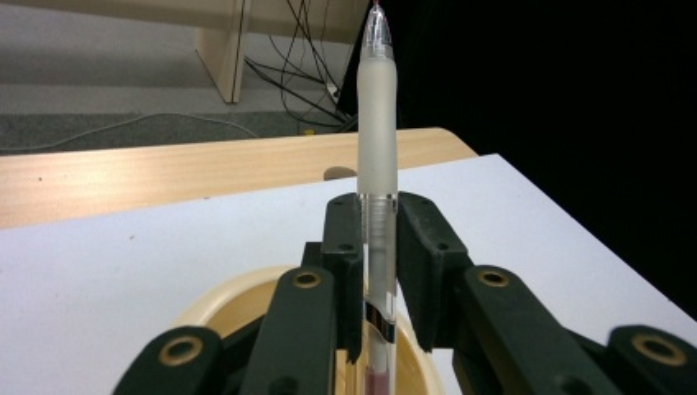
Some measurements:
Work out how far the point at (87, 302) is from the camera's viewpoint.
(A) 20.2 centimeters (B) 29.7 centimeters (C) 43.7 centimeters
(A) 20.2 centimeters
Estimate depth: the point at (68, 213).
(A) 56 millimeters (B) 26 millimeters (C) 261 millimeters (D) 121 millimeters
(C) 261 millimeters
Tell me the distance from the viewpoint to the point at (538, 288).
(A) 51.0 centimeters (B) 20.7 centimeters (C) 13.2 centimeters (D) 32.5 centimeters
(D) 32.5 centimeters
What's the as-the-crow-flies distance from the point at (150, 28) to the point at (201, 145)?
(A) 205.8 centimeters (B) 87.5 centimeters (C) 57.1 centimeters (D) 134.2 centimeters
(A) 205.8 centimeters
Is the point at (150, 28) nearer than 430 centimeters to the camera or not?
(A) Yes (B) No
(A) Yes
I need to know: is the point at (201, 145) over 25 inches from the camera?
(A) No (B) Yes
(A) No
